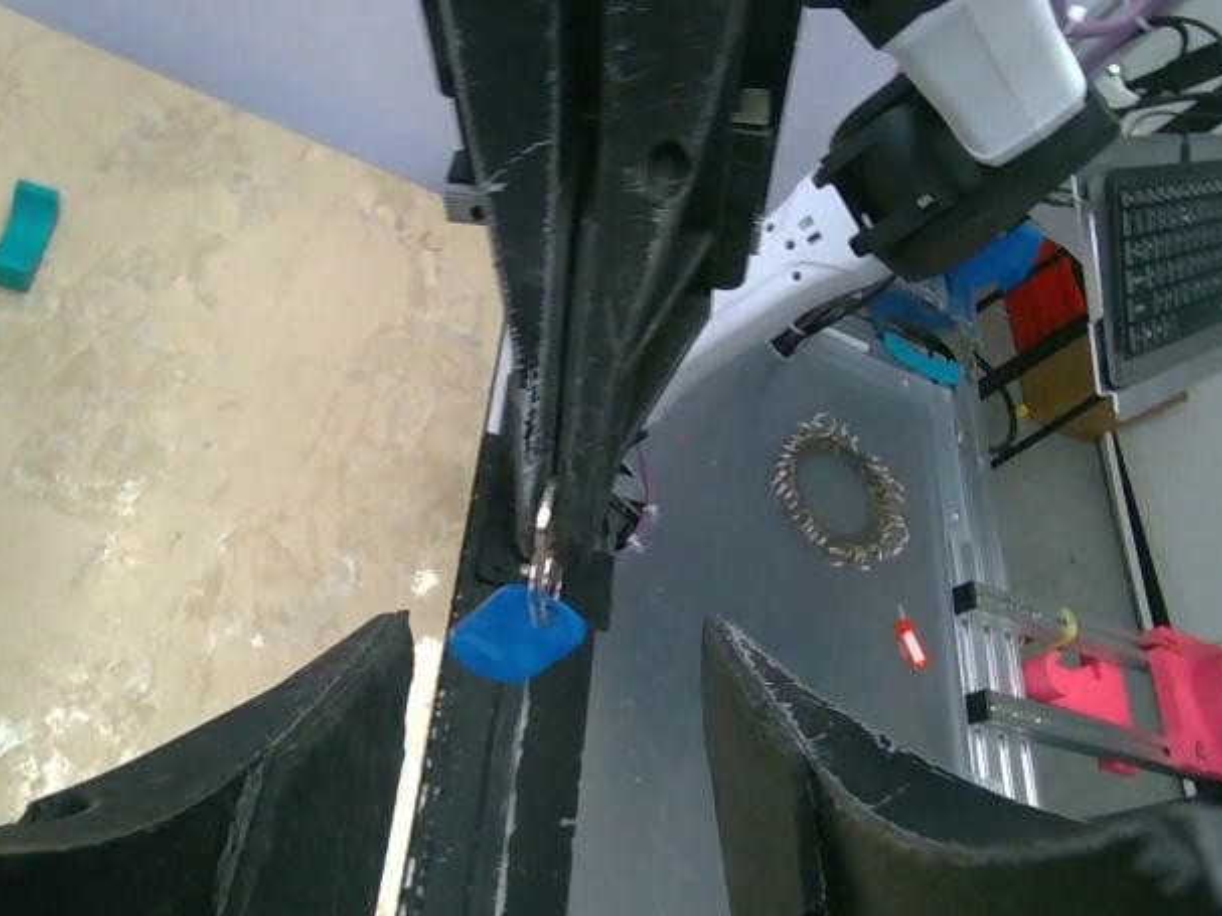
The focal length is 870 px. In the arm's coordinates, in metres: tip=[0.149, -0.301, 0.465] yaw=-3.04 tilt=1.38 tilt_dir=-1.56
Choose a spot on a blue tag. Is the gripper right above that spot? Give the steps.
Blue tag: pixel (526, 643)
Going straight down, the gripper lands at: (501, 675)
Error right in the picture ≈ 0.005 m
Error up in the picture ≈ 0.008 m
Picture right, in the arm's axes = (cos(yaw), sin(yaw)) = (cos(-3.04), sin(-3.04)) = (-0.995, -0.101)
Picture up, in the arm's axes = (-sin(yaw), cos(yaw)) = (0.101, -0.995)
Move = error right × picture right + error up × picture up = 0.005 × (-0.995, -0.101) + 0.008 × (0.101, -0.995) = (-0.004, -0.008) m
Goal = tip + move = (0.149, -0.301) + (-0.004, -0.008) = (0.145, -0.309) m
Distance to move = √((-0.004)² + (-0.008)²) = 0.009 m
Lined up (within 0.02 m)? 0.009 < 0.02, so yes
